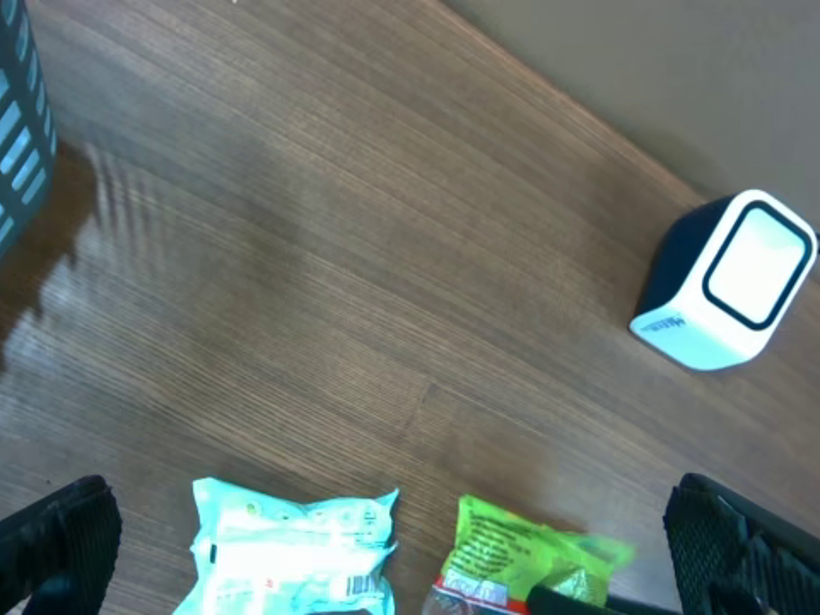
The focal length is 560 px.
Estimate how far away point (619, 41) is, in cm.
42.0
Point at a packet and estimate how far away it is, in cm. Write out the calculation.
Position in the image: (289, 556)
Edge pixels: (192, 546), (390, 552)
Span in pixels = sqrt((390 - 192)^2 + (552 - 546)^2) = 198 px
Real span: about 11.4 cm
Depth = focal length * real span / span in pixels = 560 * 11.4 / 198 = 32.2 cm
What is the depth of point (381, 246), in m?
0.399
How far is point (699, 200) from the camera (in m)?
0.507
